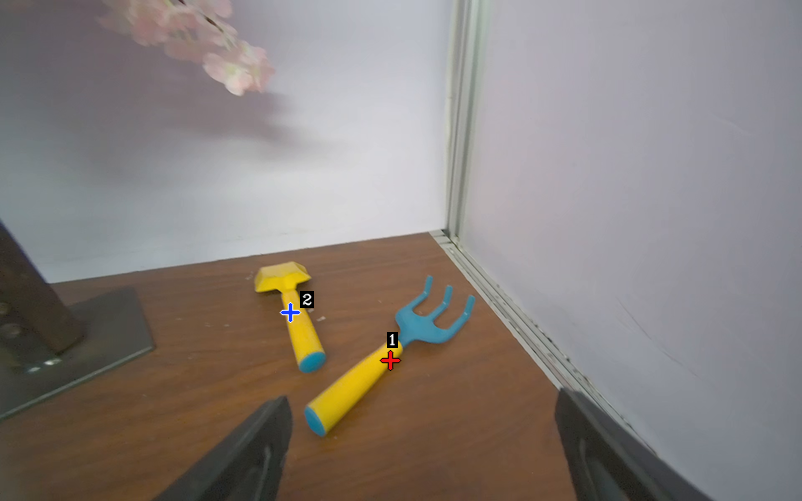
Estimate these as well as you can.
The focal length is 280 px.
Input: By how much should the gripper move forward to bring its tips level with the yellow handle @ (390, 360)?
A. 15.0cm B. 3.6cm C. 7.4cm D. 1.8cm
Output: A. 15.0cm
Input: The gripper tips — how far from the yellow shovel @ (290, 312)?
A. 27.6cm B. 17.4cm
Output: A. 27.6cm
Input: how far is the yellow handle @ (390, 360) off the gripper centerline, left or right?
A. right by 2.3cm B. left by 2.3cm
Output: B. left by 2.3cm
